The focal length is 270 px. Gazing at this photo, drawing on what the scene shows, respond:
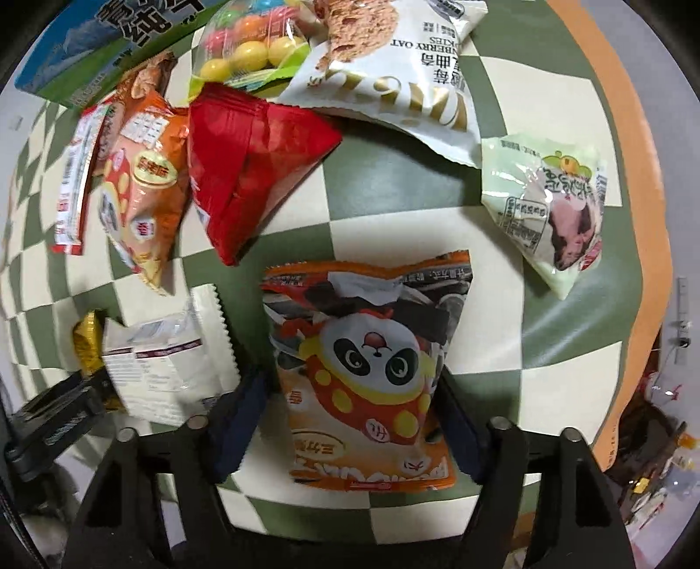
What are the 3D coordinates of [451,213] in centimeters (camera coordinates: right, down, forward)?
(3.6, -2.8, 8.4)

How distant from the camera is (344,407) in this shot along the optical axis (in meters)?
0.088

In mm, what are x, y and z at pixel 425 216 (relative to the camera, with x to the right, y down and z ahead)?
(26, -27, 86)

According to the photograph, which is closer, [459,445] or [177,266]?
[459,445]

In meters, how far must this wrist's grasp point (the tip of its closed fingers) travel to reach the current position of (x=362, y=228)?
0.072

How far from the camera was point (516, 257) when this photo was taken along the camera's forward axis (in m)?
0.083

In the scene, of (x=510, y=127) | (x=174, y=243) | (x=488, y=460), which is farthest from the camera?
(x=174, y=243)

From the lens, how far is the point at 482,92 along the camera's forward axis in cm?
7.1

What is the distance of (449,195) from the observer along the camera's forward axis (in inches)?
3.29

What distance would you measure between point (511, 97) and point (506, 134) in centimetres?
2.0

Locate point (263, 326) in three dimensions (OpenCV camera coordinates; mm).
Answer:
(-32, 12, 101)

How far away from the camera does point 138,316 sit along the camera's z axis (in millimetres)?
114

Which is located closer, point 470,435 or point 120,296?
point 470,435

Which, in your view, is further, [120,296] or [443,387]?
[120,296]

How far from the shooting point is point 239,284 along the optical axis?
100 mm

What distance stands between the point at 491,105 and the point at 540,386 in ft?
0.374

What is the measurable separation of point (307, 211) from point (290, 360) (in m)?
0.052

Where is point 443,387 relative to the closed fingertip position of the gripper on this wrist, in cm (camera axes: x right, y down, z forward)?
(3.1, -0.7, -4.8)

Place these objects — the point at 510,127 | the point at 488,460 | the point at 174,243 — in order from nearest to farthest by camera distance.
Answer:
the point at 488,460 < the point at 510,127 < the point at 174,243

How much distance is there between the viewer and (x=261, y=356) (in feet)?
0.338

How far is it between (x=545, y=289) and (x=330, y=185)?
3.50 inches

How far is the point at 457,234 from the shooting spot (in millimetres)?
85

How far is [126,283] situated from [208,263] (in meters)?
0.066

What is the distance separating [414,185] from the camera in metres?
0.085

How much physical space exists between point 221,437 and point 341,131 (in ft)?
0.342

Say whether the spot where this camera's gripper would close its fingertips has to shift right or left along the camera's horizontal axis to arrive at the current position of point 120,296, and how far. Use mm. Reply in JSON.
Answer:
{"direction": "left", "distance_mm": 130}
